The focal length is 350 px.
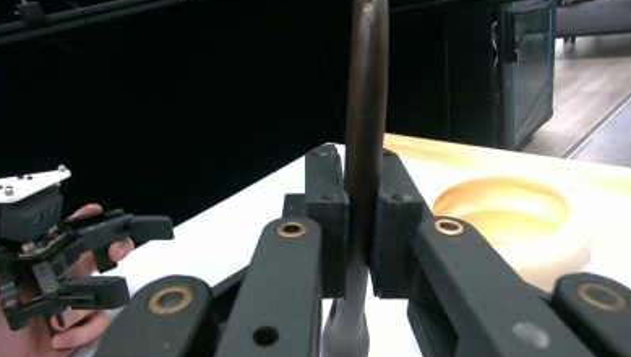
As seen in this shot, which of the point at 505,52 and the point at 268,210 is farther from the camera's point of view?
the point at 505,52

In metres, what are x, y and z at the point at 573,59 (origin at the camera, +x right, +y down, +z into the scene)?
(2.098, -0.970, 2.806)

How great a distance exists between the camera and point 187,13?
1065 millimetres

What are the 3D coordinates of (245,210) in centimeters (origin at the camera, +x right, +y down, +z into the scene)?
(-10.0, 4.6, 50.9)

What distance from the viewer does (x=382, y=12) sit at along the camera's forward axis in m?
0.078

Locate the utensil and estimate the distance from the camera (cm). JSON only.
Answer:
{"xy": [364, 111], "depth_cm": 8.3}

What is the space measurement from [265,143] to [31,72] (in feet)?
2.280

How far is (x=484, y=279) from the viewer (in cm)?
6.0

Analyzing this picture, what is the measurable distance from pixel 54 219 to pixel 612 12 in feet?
11.040

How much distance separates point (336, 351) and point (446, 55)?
135.9cm

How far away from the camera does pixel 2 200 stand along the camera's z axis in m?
0.263

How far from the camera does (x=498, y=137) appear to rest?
1531 mm

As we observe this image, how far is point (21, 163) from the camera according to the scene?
0.958 metres

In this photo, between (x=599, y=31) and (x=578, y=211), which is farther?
(x=599, y=31)

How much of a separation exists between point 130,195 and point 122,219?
877 millimetres

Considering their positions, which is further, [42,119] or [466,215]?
[42,119]

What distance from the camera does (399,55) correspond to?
1358mm

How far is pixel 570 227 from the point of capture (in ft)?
0.604

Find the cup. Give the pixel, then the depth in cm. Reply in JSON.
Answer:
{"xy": [508, 215], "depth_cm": 24.5}
